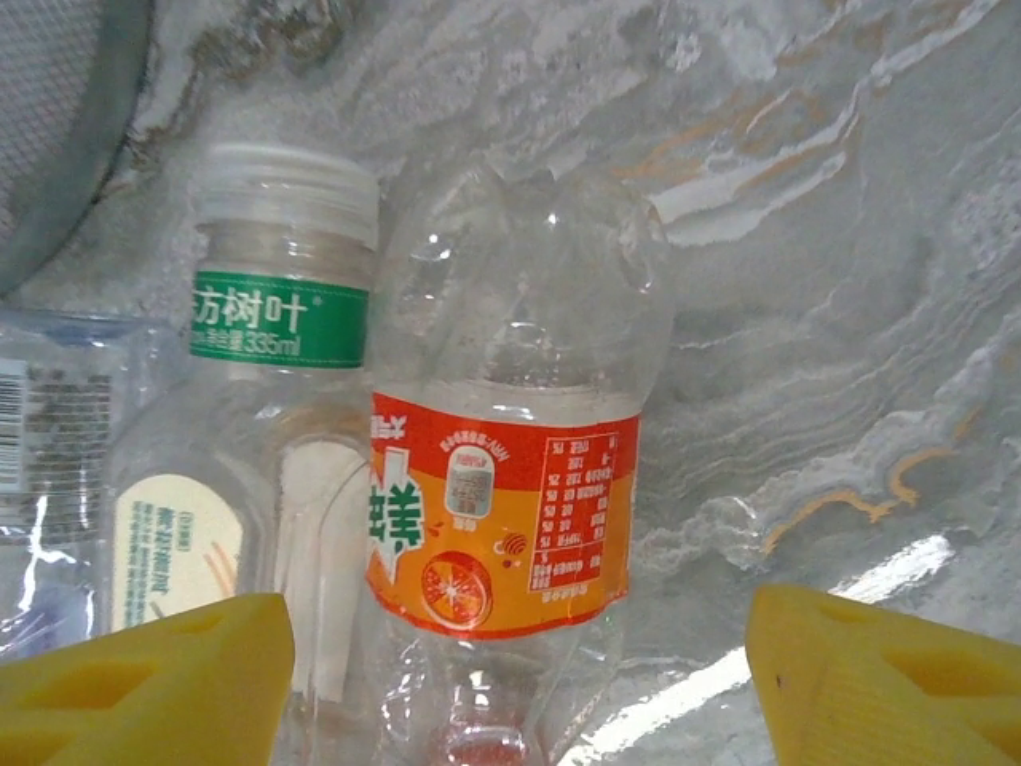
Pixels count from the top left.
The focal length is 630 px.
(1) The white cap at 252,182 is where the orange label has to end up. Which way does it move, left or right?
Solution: left
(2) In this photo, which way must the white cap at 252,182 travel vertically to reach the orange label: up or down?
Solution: down
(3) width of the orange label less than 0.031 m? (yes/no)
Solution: No.
